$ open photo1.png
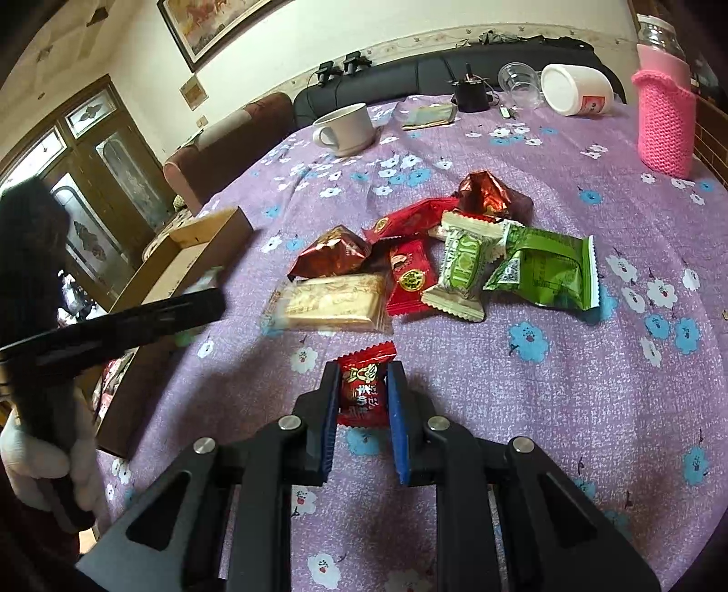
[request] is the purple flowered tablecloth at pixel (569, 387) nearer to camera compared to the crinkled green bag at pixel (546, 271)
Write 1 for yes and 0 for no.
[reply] 1
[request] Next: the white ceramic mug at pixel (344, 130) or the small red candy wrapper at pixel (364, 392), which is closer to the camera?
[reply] The small red candy wrapper.
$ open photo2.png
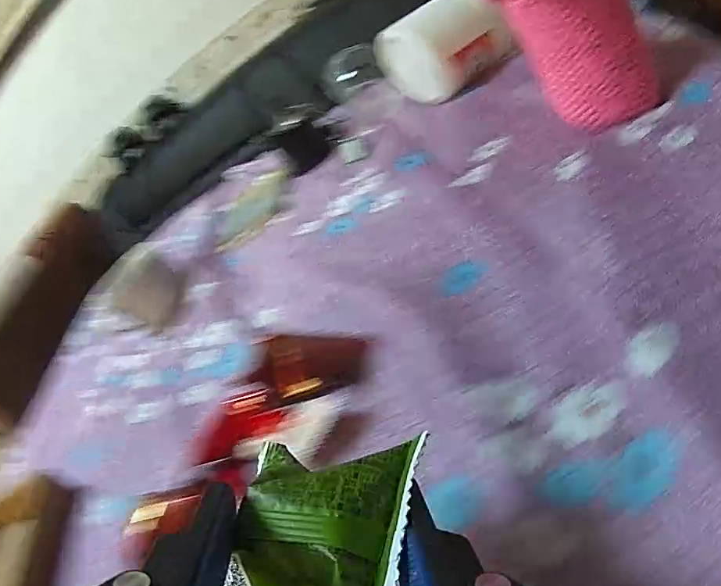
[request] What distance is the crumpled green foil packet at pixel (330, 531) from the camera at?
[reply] About 9.8 cm.
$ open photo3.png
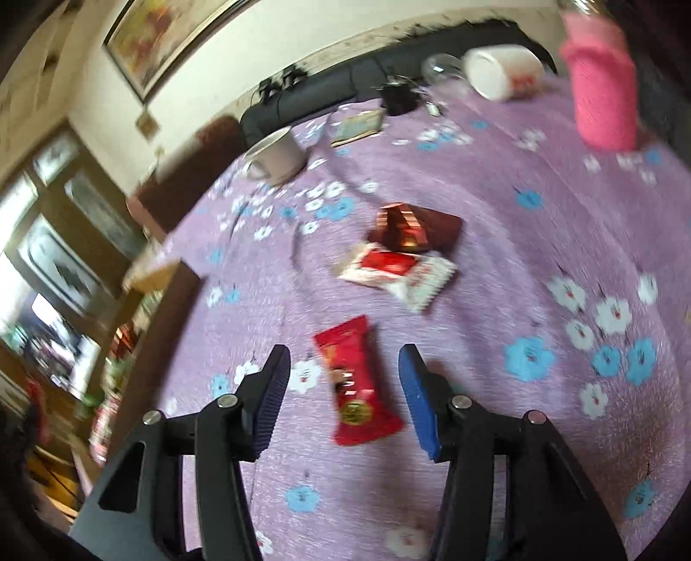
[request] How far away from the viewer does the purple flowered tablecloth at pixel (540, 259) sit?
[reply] About 12.9 cm.
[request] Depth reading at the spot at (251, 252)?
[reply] About 27.8 cm.
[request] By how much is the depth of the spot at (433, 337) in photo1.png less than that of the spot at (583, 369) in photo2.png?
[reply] 2.6 cm.
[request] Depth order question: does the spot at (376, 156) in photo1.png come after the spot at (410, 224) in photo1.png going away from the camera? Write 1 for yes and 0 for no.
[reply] 1
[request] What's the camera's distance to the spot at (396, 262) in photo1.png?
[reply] About 16.8 cm.
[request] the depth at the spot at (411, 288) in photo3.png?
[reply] About 14.4 cm.
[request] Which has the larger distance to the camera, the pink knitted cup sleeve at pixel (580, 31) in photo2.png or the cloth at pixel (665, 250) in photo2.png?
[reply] The pink knitted cup sleeve.
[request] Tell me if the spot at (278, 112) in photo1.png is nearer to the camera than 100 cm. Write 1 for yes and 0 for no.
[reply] 0
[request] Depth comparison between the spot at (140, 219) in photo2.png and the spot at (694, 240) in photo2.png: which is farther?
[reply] The spot at (140, 219) in photo2.png.
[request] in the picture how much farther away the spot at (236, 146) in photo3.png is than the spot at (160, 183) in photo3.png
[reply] About 45.5 cm.
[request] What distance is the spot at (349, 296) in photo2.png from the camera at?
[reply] About 29.7 cm.
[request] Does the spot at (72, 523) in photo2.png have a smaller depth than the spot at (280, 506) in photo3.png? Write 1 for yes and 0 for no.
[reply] 0
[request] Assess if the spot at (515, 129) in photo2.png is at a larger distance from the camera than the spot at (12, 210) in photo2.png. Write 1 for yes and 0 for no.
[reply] 0
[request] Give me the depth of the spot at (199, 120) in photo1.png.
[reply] About 189.9 cm.
